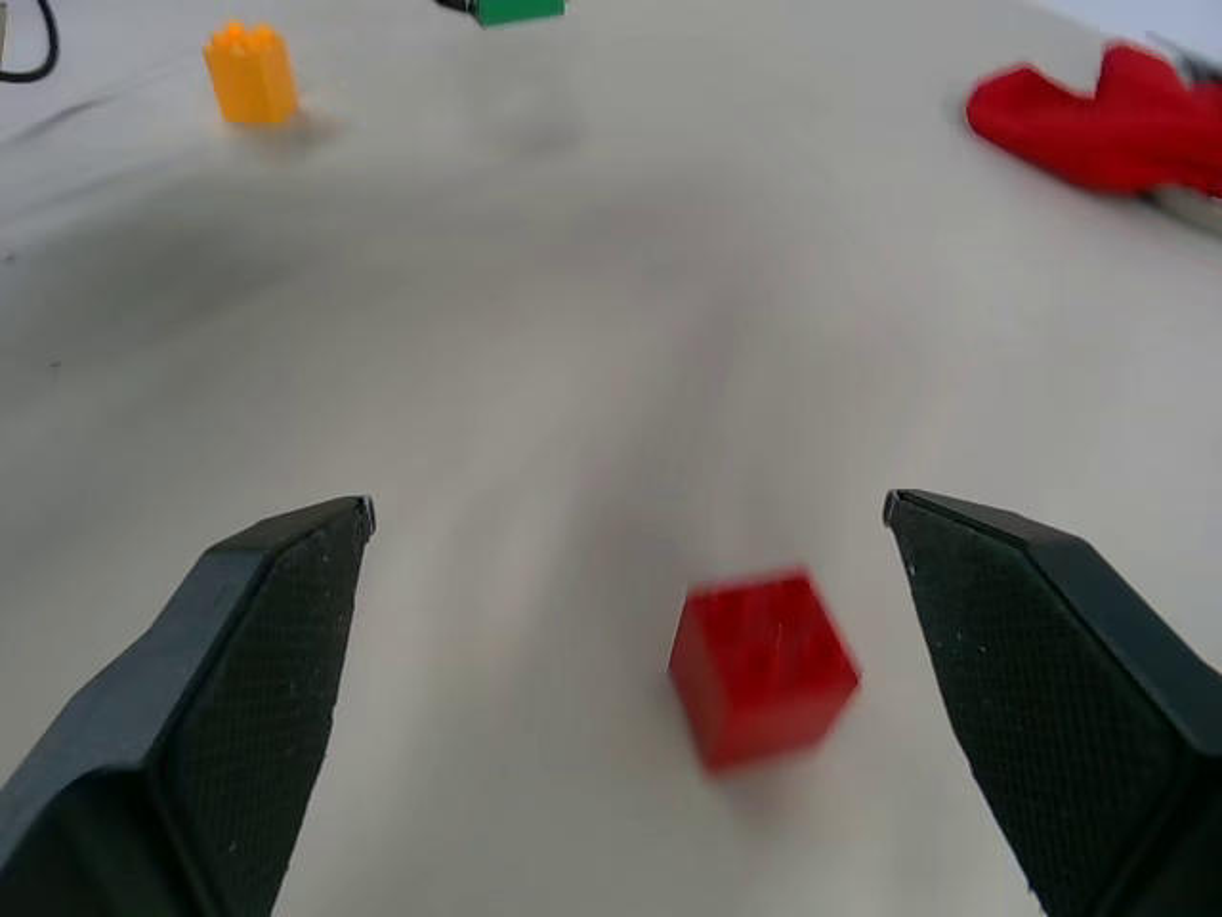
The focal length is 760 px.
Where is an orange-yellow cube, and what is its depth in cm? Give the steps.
Pixel: (249, 58)
Opposite edges: (212, 82), (288, 66)
Span in pixels = √((288 - 212)² + (82 - 66)²) = 78 px
Actual span ≈ 3.9 cm
Distance from the camera = focal length × actual span / span in pixels = 760 × 3.9 / 78 = 38.0 cm
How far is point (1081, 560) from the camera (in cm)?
7.1
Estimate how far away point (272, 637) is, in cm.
7.0
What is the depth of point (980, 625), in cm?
8.0
